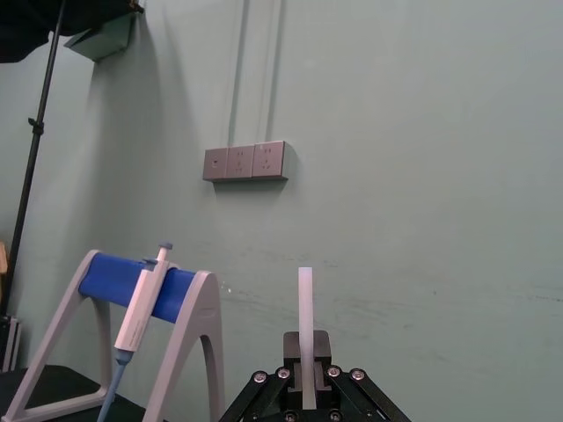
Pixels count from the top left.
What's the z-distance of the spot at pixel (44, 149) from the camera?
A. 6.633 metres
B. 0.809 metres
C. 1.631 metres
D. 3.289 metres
C.
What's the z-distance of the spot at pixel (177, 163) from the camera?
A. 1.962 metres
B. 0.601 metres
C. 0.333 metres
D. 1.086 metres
D.
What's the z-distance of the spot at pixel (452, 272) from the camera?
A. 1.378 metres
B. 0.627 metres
B.
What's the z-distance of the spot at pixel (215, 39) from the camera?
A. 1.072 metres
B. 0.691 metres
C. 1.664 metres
A.
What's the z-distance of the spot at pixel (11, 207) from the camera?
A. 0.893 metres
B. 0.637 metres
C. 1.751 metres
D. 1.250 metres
C.
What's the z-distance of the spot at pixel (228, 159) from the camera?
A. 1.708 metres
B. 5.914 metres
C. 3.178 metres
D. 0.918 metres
D.
